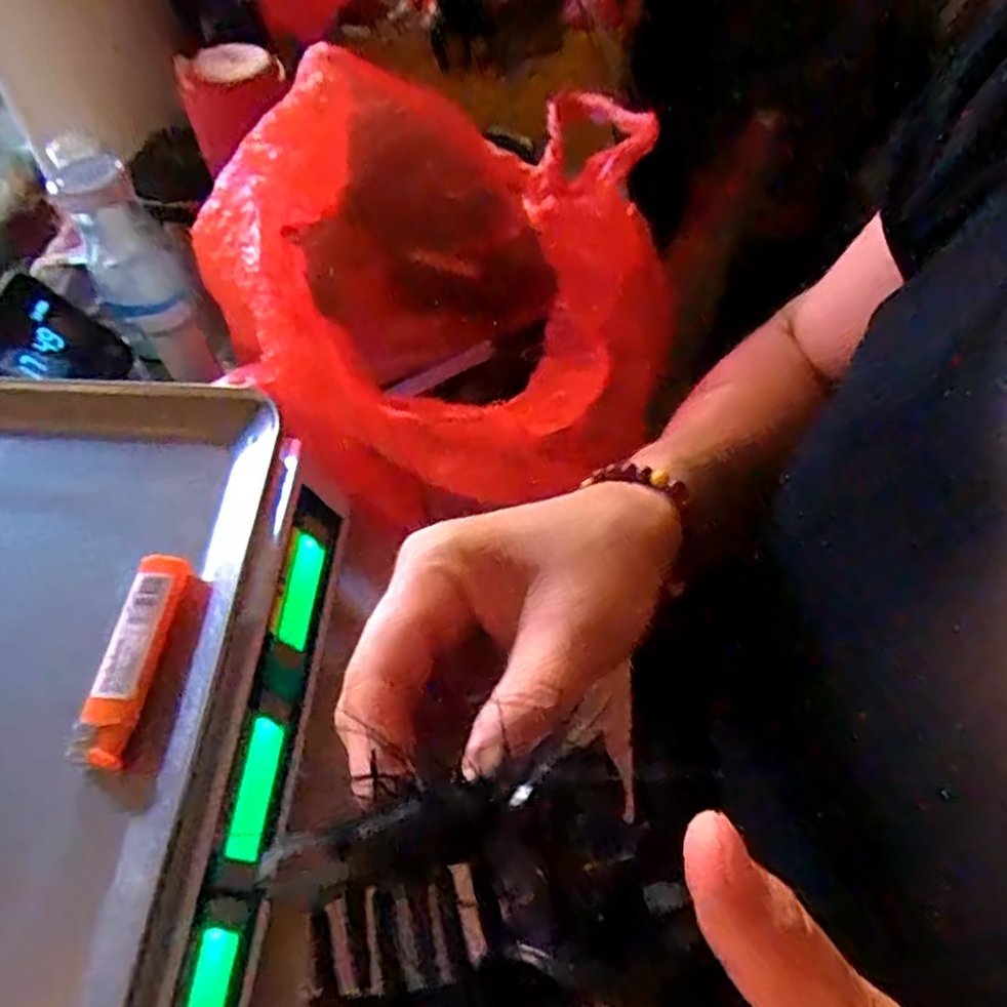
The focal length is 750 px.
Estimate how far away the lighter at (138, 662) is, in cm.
28.6
